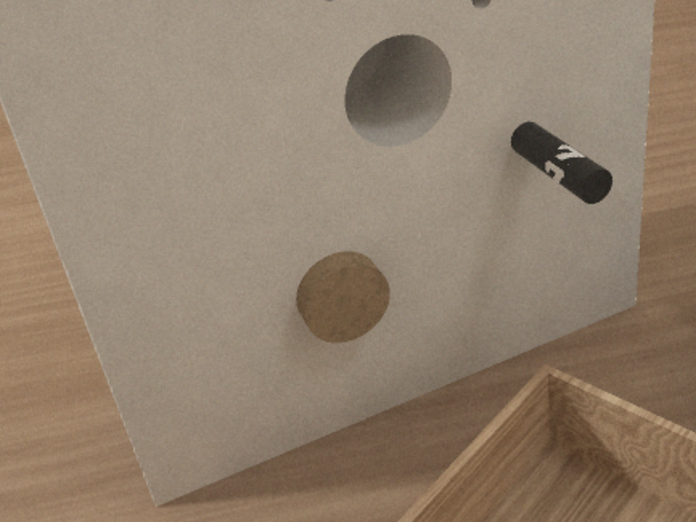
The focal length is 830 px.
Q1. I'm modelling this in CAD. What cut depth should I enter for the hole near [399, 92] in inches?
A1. 2

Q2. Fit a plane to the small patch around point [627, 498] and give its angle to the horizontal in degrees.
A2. 0

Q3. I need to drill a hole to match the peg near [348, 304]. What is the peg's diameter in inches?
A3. 1

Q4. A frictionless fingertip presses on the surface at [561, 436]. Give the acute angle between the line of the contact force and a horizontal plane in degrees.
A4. 0

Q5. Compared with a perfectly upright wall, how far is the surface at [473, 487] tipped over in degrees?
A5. 0

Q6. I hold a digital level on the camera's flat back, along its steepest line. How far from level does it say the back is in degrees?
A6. 55

